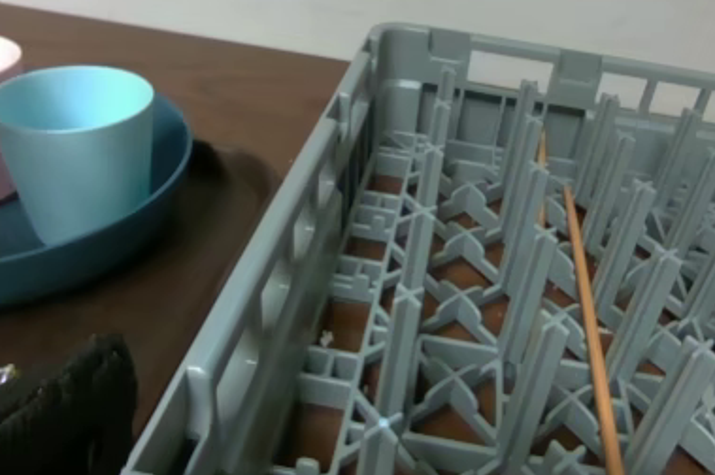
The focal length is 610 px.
[request] If the gripper moved left, as seen from its wrist camera, would that carry it toward the light blue cup?
[reply] Yes.
[request] Suppose the left side of the image were blacked out. Would the light blue cup be hidden?
[reply] Yes.
